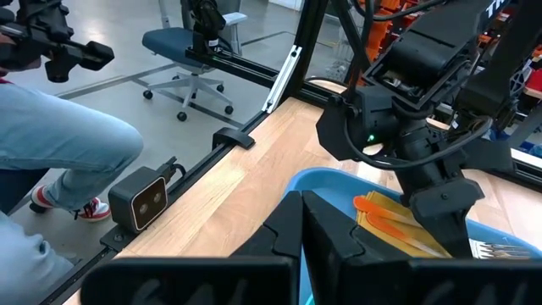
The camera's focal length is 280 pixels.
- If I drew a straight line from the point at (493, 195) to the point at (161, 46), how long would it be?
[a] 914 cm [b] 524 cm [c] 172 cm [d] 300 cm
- [c]
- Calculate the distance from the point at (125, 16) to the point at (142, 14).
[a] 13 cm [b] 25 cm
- [b]
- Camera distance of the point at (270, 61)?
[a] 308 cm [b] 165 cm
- [a]
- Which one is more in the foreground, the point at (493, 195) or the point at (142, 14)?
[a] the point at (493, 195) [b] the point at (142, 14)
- [a]
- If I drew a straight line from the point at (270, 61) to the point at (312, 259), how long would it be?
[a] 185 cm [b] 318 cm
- [b]
